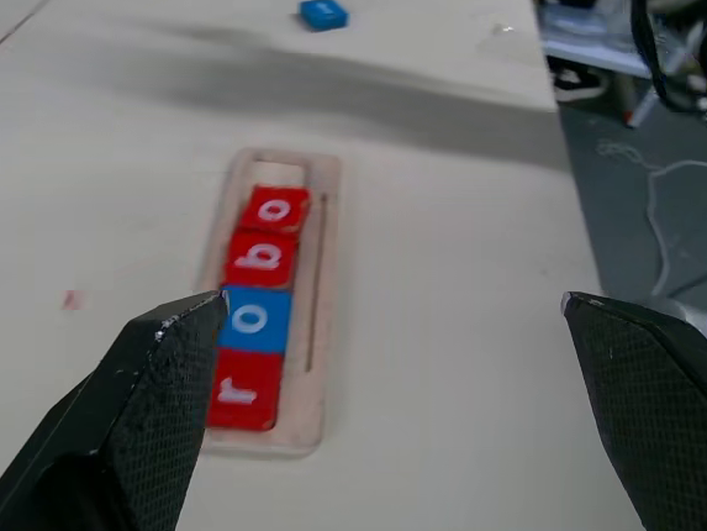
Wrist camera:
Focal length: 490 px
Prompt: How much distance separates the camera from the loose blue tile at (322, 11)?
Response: Roughly 36.0 cm

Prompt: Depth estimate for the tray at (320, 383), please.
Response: Roughly 19.7 cm

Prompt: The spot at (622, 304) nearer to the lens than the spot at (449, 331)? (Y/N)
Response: Y

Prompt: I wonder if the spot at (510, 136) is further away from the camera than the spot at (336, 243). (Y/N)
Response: Y

